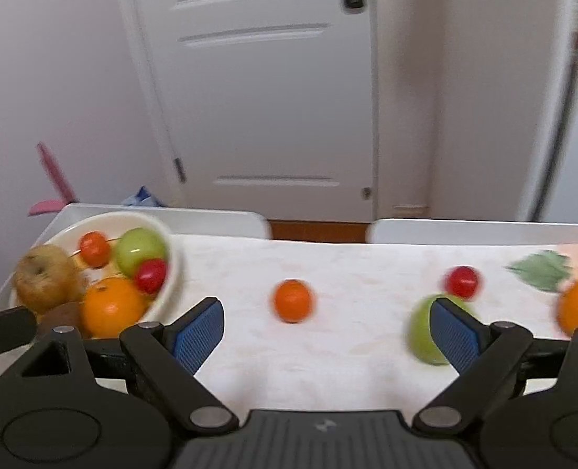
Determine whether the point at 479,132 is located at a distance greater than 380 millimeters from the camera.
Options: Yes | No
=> Yes
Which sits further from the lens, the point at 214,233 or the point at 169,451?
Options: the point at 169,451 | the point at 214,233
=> the point at 214,233
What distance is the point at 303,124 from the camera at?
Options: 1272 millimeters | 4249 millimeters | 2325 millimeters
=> 1272 millimeters
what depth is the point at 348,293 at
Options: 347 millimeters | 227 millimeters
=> 347 millimeters
